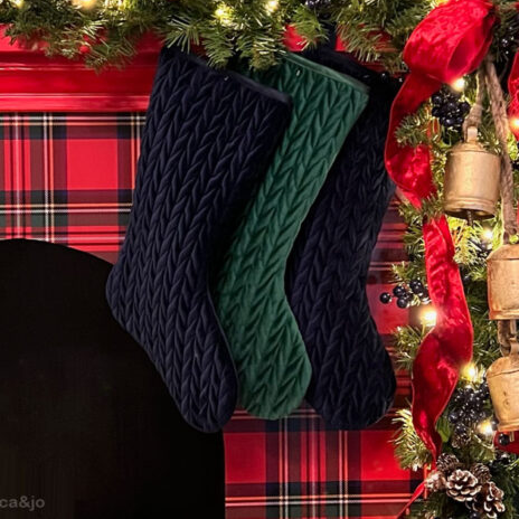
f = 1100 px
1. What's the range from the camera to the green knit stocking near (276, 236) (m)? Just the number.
1.48
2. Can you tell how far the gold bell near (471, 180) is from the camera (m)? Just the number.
1.35
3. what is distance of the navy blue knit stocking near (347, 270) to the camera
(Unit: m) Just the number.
1.51
